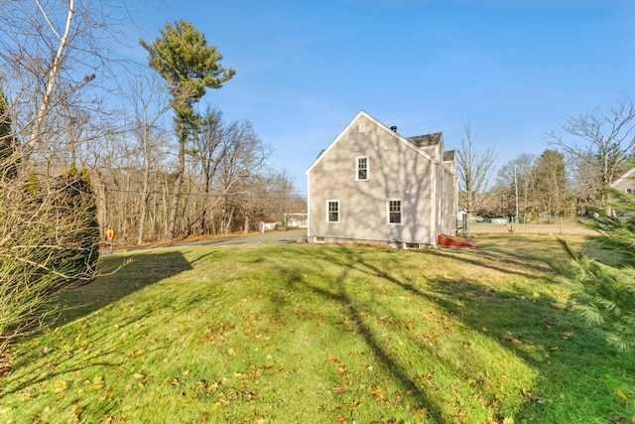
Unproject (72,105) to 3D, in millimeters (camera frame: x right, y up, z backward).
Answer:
(-2716, 1179, -3164)

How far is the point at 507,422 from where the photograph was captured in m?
3.05

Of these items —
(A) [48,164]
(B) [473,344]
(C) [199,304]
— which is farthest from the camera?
(C) [199,304]

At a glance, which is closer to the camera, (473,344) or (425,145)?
(473,344)

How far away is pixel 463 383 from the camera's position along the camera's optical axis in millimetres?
3645

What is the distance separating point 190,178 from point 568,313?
29.5 meters

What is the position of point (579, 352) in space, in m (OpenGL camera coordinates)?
(4.03, -2.15, -4.38)

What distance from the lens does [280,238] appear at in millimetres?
24203

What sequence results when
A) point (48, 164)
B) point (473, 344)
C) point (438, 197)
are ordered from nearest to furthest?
point (48, 164) < point (473, 344) < point (438, 197)

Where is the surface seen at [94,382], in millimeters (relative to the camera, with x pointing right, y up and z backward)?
(-2750, -2107, -3518)

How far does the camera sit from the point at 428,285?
25.1 ft

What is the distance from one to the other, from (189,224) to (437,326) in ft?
87.8

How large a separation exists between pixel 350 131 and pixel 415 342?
46.3ft

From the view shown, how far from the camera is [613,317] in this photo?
8.27ft

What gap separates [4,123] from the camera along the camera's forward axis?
2.94m

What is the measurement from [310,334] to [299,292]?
186cm

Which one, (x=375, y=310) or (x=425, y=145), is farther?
(x=425, y=145)

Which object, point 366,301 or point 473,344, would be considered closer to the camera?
point 473,344

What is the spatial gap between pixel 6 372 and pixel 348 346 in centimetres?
456

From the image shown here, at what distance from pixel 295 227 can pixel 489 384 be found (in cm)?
3902

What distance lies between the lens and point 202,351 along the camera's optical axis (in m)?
4.21

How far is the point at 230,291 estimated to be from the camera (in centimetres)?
644

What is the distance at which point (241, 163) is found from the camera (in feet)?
104
